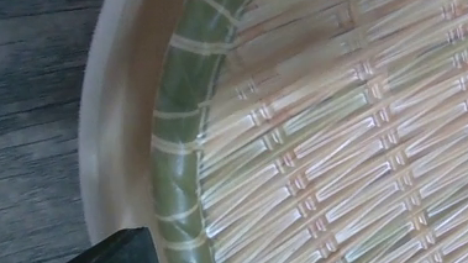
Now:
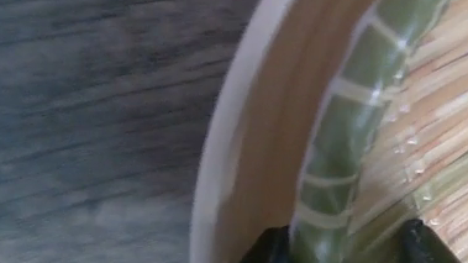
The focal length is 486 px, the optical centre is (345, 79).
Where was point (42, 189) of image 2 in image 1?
[52, 135]
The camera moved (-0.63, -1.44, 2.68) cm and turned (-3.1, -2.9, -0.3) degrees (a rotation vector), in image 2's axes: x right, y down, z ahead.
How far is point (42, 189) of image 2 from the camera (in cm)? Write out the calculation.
Same point in image 1: (52, 135)
Lens distortion: small
With the camera's turn undone = (52, 135) rotated by (3.1, 2.9, 0.3) degrees = (86, 106)
Shift in y = 106 − 189 = -83 px
Pixels from centre = 106 − 79 = 27 px
Depth = (focal length × move down − pixels from centre × move ahead) / shift = (486 × (-1.44) − 27 × 2.68) / (-83) = (-699.84 − 72.36) / (-83) = -772.2 / (-83) = 9.3 cm
